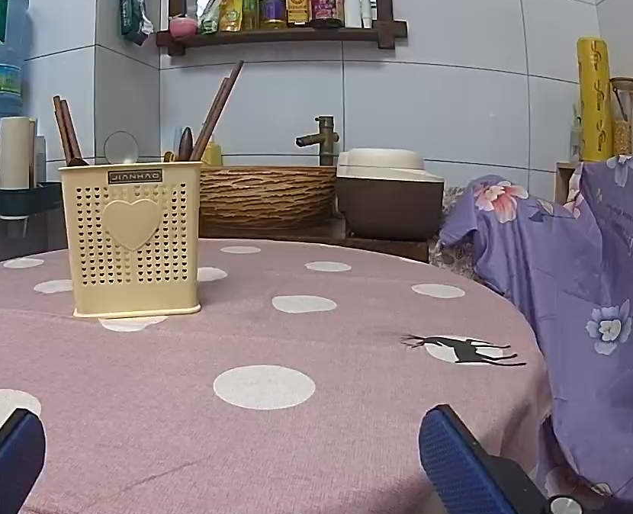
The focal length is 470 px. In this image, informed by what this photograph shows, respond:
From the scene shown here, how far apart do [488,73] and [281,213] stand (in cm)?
82.8

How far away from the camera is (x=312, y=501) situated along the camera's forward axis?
201mm

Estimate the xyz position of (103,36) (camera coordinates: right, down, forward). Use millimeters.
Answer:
(-531, -588, 1040)

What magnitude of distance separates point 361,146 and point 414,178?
0.51m

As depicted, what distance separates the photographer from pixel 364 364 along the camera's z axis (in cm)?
36.3

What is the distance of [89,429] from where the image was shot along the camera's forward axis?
0.790 feet

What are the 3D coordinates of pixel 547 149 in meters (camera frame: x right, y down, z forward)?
(0.749, -0.341, 1.343)

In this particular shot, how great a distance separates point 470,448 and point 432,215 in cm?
89.9

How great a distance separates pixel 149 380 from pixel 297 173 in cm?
76.9

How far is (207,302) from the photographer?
0.51m

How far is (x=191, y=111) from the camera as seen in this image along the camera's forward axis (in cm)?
141.6

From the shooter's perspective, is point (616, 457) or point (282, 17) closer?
point (616, 457)

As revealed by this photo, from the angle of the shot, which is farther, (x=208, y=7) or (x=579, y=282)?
(x=208, y=7)

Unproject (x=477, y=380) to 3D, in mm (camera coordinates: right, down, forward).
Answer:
(125, 91, 337)

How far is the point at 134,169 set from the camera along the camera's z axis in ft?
1.37

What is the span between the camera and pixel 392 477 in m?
0.22

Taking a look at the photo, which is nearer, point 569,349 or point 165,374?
point 165,374

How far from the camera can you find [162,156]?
1.45 m

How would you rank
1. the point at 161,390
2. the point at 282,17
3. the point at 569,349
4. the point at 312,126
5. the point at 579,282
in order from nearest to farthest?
the point at 161,390 < the point at 569,349 < the point at 579,282 < the point at 282,17 < the point at 312,126

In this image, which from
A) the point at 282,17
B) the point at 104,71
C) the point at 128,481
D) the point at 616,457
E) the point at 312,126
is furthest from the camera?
the point at 312,126

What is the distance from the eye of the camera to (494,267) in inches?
35.29

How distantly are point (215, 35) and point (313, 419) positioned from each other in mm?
1292

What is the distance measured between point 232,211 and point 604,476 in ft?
3.06
